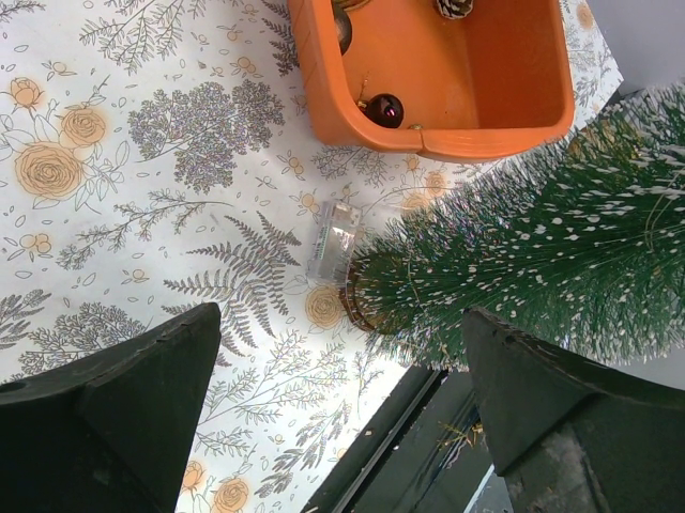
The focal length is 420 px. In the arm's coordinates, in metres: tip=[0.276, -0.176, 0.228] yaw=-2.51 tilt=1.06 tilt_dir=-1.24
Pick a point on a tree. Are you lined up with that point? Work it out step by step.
Tree: at (564, 241)
Spot straight below the gripper: (214, 311)
Gap right in the image: about 0.078 m
Gap up in the image: about 0.029 m
Image right, in the arm's axes = (cos(yaw), sin(yaw)) = (cos(-2.51), sin(-2.51)) = (-0.807, -0.590)
Image up, in the arm's axes = (-sin(yaw), cos(yaw)) = (0.590, -0.807)
Move = gap right * image right + gap up * image up = 0.078 * (-0.807, -0.590) + 0.029 * (0.590, -0.807) = (-0.046, -0.069) m
Target = tip + move = (0.276, -0.176) + (-0.046, -0.069) = (0.230, -0.245) m
Distance to move = sqrt((-0.046)^2 + (-0.069)^2) = 0.083 m
Lined up (within 0.02 m)? 0.083 >= 0.02, so no
